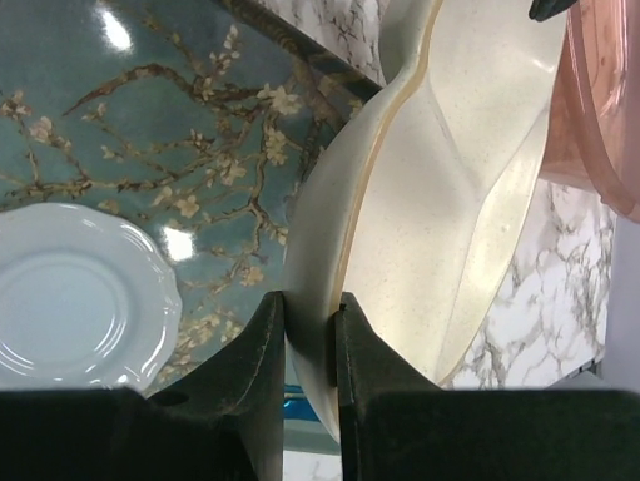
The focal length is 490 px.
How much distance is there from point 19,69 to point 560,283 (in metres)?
0.589

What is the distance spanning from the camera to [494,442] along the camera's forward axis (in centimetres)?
3.1

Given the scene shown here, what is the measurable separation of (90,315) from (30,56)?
159 mm

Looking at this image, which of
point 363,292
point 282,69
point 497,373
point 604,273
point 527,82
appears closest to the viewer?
point 363,292

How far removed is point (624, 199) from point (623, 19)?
1.026 ft

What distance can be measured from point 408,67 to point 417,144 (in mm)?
35

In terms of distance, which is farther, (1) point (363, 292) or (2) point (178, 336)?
(2) point (178, 336)

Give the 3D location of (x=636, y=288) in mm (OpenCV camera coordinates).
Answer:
(424, 65, 639)

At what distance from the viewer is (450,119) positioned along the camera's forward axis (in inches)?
7.09

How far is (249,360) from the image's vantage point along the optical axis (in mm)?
92

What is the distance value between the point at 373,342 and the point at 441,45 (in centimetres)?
10.9

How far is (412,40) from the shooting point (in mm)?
143

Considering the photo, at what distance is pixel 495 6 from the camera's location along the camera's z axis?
179 mm

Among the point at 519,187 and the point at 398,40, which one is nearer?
the point at 398,40

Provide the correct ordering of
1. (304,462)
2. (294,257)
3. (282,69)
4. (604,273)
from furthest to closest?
1. (604,273)
2. (304,462)
3. (282,69)
4. (294,257)

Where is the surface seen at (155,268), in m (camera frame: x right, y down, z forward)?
(-0.108, 0.019, 0.328)

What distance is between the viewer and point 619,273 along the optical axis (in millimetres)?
653

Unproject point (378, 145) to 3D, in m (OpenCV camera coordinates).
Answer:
(0.015, -0.025, 0.127)

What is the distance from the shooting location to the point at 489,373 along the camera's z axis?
22.54 inches

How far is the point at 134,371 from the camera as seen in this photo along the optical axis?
1.112 feet

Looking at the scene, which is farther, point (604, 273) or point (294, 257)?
point (604, 273)

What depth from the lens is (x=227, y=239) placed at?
365 millimetres

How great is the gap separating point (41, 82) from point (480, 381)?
0.516m
